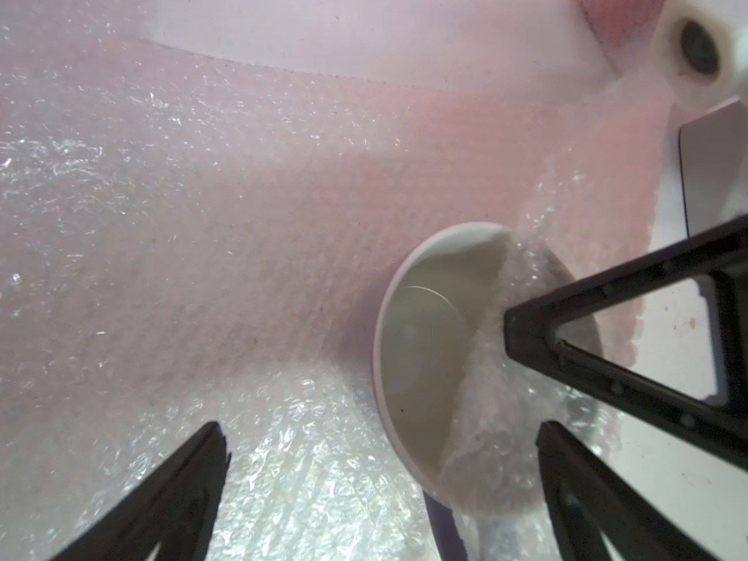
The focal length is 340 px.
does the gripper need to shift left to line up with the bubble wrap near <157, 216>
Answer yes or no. yes
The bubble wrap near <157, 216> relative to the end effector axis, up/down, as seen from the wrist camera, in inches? 1.0 in up relative to the gripper axis.
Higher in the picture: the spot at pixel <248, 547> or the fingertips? In the picture, the fingertips appear higher than the spot at pixel <248, 547>.
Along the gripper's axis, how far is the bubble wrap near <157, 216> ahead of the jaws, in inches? Around 3.8 in to go.
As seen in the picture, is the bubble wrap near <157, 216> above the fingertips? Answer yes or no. Yes.
